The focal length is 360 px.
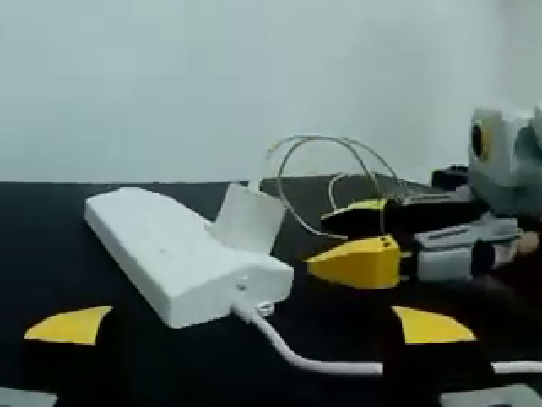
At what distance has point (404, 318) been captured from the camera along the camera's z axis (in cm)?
10.5

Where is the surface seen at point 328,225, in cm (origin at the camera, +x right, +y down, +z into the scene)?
(4.7, 1.8, 28.8)

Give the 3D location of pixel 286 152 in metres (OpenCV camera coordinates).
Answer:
(0.034, -0.111, 0.778)

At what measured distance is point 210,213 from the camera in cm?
46.0

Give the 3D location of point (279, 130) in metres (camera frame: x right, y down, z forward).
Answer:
(0.019, -0.154, 0.750)

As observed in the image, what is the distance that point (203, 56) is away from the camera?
0.586 meters

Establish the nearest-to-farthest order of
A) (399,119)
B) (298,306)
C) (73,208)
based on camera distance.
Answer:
(298,306), (73,208), (399,119)

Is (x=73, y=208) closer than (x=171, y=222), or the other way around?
(x=171, y=222)

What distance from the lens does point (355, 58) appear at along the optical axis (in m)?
0.865

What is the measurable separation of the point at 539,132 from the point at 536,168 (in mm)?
22

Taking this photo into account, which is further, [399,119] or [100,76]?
[399,119]

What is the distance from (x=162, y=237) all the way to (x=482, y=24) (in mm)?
2059

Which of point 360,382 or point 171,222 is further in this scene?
point 171,222

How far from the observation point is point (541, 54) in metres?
1.828

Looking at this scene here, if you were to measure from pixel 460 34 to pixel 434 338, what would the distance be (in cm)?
168.5

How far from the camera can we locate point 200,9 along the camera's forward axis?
1.815 ft

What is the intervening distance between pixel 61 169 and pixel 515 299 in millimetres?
601

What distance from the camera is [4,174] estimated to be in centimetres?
41.3

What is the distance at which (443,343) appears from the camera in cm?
8.9

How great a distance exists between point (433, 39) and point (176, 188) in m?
1.136

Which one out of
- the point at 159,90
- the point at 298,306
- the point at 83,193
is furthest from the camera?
the point at 159,90

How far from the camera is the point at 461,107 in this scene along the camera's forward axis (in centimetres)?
146.2

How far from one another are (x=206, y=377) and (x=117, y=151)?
455 mm
